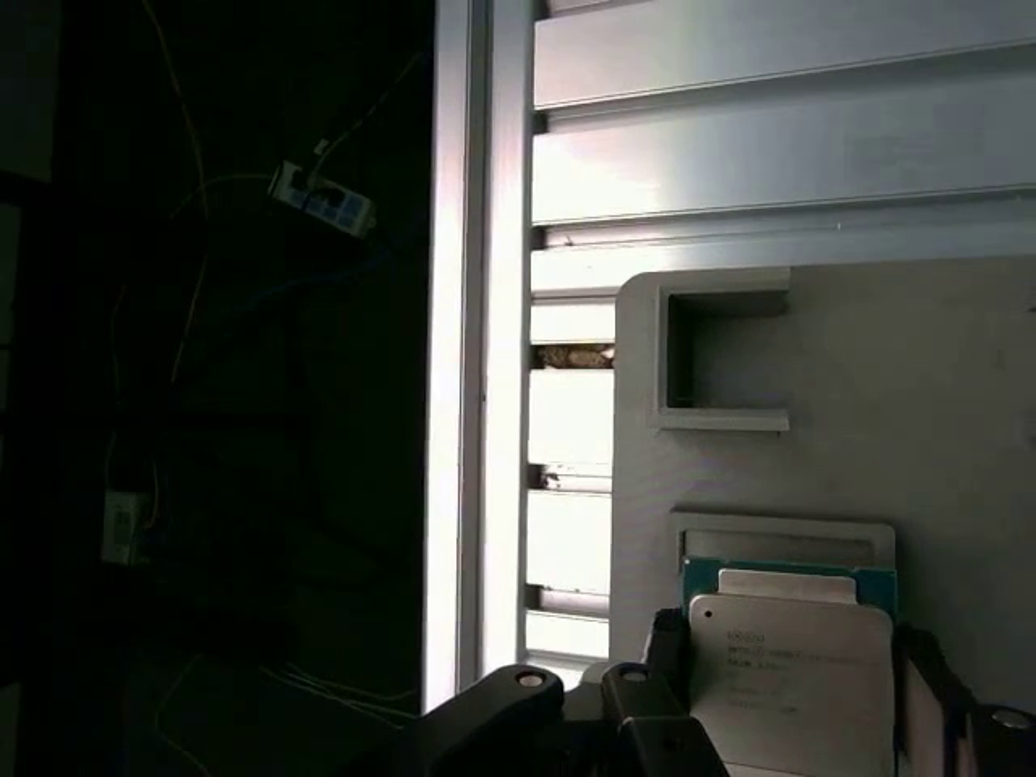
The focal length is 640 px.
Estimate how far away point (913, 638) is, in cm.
13.5
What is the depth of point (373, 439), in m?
1.299
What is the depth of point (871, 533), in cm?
16.5
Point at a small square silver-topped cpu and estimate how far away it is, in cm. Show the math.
Position in the image: (793, 692)
Endpoints: (692, 685), (892, 685)
Size in pixels = 892 - 692 = 200 px
True size: about 4.0 cm
Depth = focal length * true size / size in pixels = 640 * 4.0 / 200 = 12.8 cm
